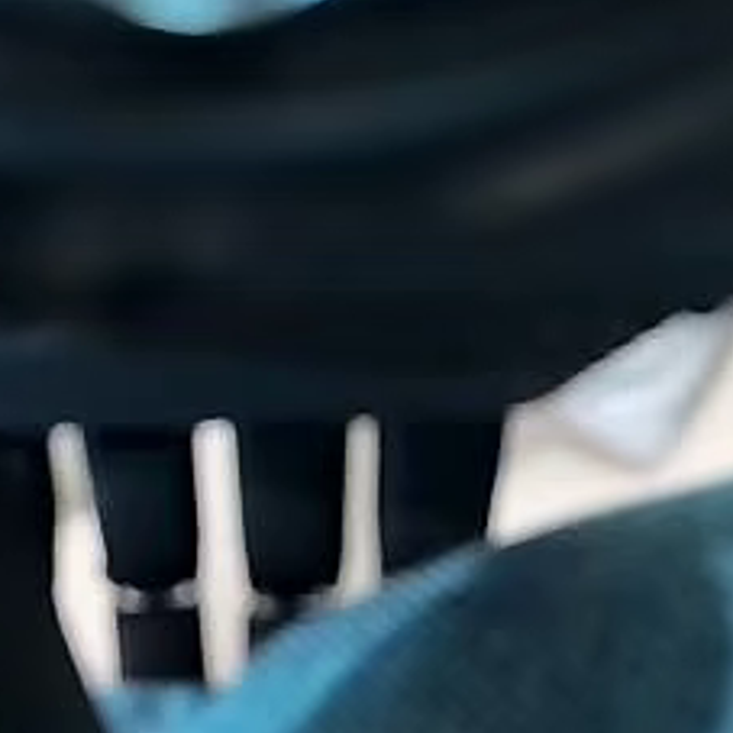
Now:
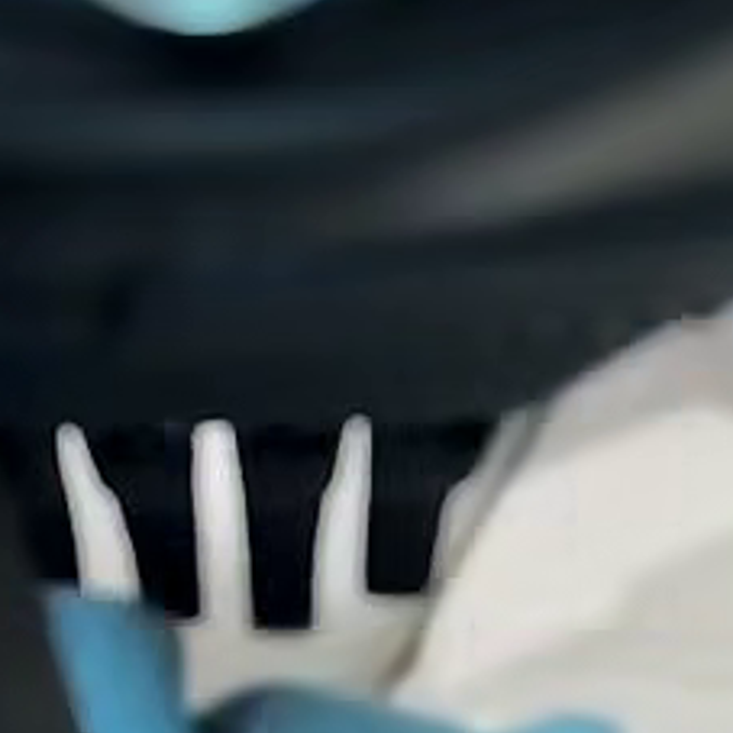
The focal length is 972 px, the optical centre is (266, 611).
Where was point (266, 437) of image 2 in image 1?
on the gripper
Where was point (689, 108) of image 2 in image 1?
on the gripper
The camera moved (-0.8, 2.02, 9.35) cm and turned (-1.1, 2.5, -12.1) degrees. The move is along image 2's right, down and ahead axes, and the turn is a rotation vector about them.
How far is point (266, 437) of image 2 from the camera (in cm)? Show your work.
Same point in image 1: it moves with the camera, so can't triangulate
Depth by eye ≈ 10.6 cm
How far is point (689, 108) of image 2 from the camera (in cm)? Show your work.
Same point in image 1: it moves with the camera, so can't triangulate
Depth by eye ≈ 4.7 cm
